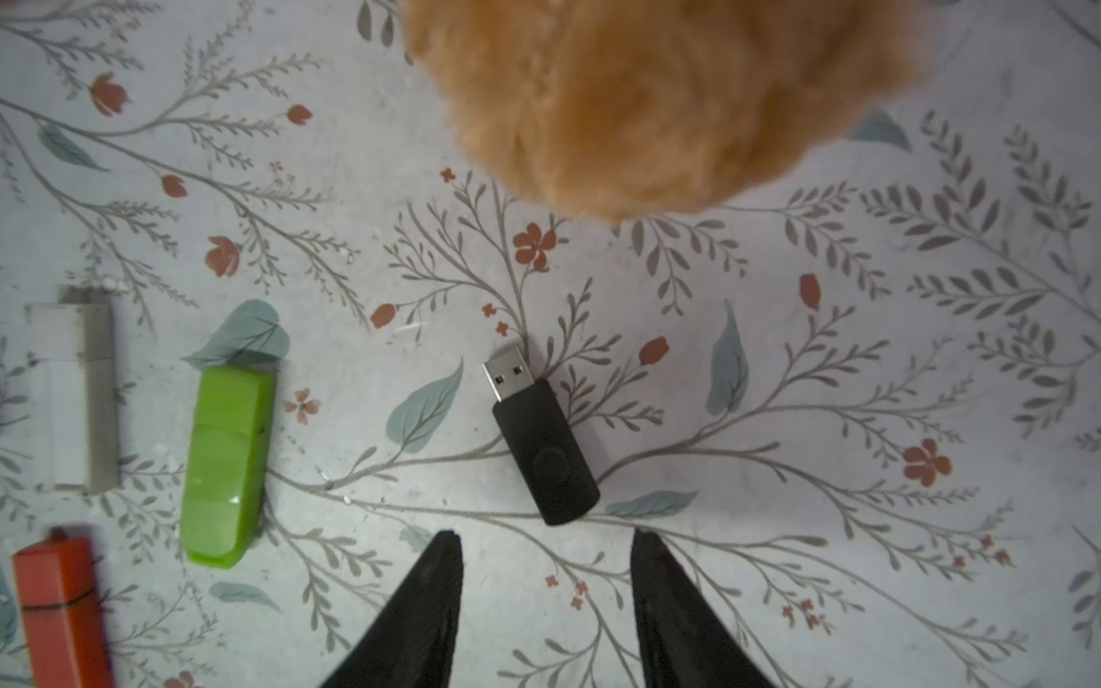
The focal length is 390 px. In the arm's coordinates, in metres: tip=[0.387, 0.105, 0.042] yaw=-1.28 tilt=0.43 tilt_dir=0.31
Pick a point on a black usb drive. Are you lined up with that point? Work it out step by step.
Black usb drive: at (546, 450)
Going straight down, the gripper lands at: (548, 514)
Gap right in the image ≈ -0.002 m
Gap up in the image ≈ 0.019 m
Image right, in the arm's axes = (cos(yaw), sin(yaw)) = (cos(-1.28), sin(-1.28)) = (0.287, -0.958)
Image up, in the arm's axes = (-sin(yaw), cos(yaw)) = (0.958, 0.287)
Move = gap right * image right + gap up * image up = -0.002 * (0.287, -0.958) + 0.019 * (0.958, 0.287) = (0.018, 0.007) m
Target = tip + move = (0.387, 0.105) + (0.018, 0.007) = (0.405, 0.112) m
Distance to move = sqrt(0.018^2 + 0.007^2) = 0.019 m
Lined up (within 0.02 m)? 0.019 < 0.02, so yes
